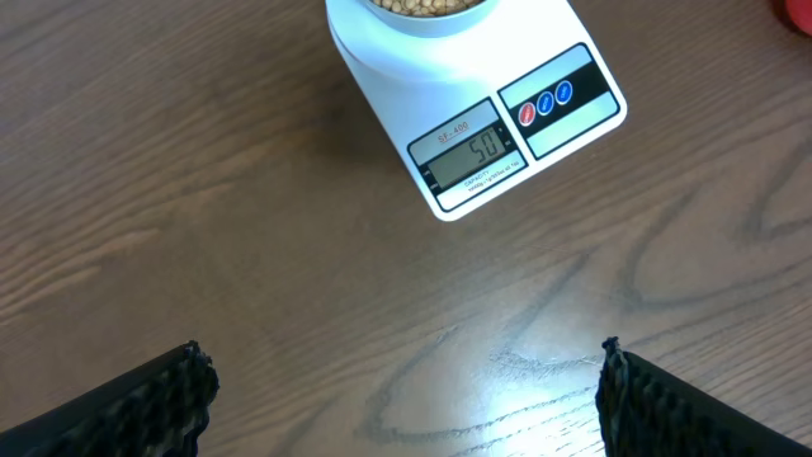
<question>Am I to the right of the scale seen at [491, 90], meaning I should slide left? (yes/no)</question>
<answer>No.</answer>
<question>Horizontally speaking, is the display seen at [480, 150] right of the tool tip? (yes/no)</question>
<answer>Yes.</answer>
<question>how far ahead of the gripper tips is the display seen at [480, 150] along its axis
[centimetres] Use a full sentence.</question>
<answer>The axial distance from the jaws to the display seen at [480, 150] is 20.8 centimetres.</answer>
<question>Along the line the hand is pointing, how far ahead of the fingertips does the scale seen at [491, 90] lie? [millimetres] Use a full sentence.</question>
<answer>The gripper's remaining advance to be level with the scale seen at [491, 90] is 224 millimetres.</answer>
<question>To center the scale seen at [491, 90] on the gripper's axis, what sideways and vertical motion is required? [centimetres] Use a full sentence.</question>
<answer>The sideways and vertical offset from the gripper's axis to the scale seen at [491, 90] is 5.7 centimetres right and 3.4 centimetres up.</answer>
